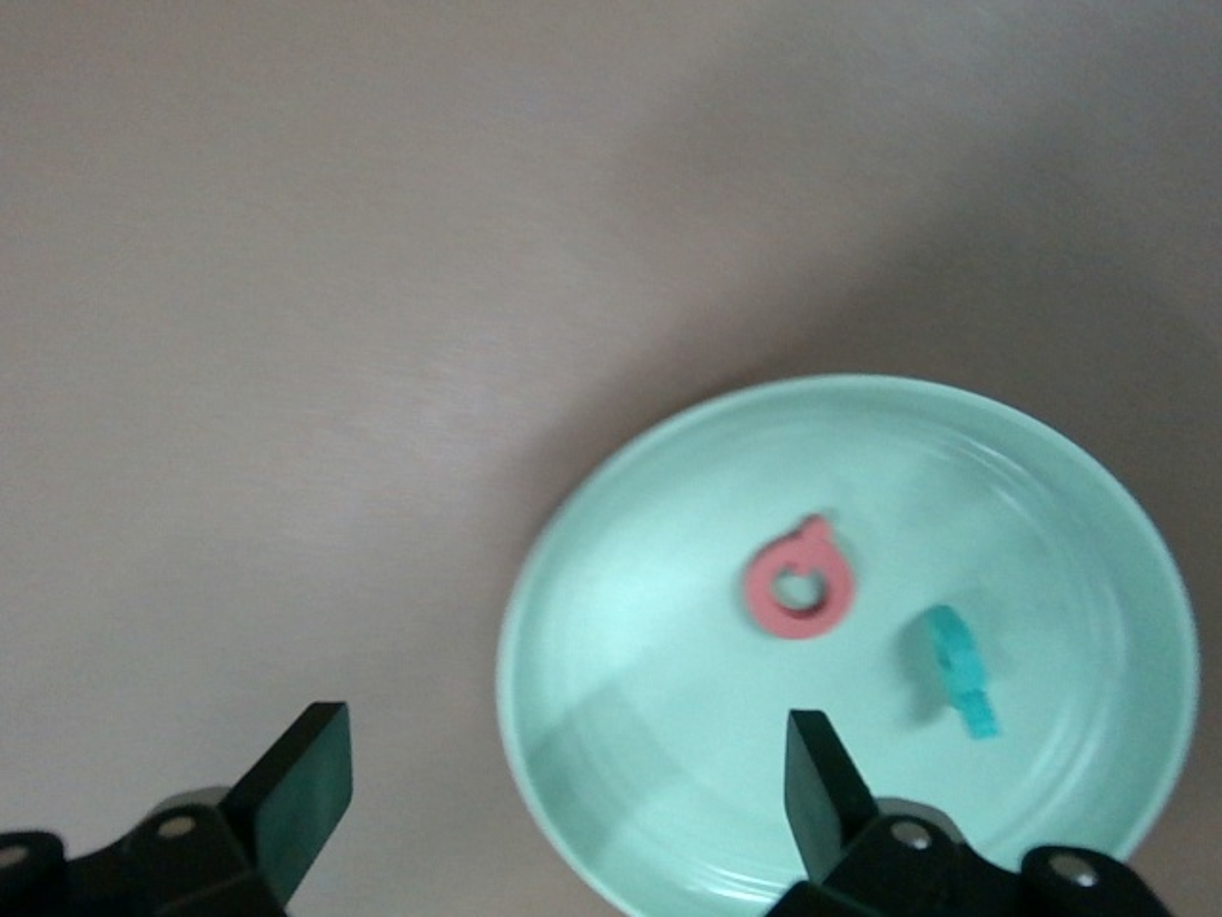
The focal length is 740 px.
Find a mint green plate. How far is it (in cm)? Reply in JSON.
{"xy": [646, 696], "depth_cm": 24.6}
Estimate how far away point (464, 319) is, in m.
0.23
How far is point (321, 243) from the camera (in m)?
0.22
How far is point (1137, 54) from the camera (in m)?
0.20
